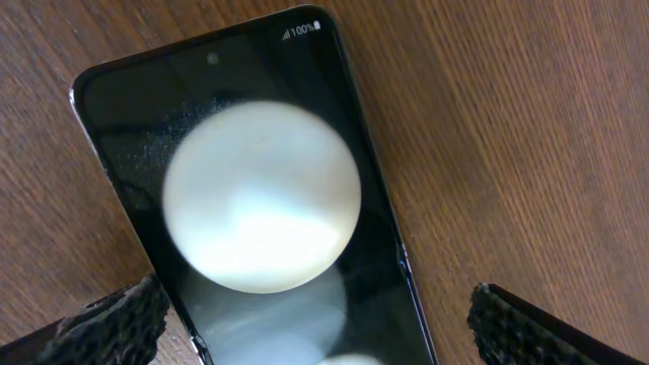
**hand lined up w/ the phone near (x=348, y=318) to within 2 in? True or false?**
True.

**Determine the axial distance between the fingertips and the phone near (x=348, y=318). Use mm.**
About 14 mm along the axis.

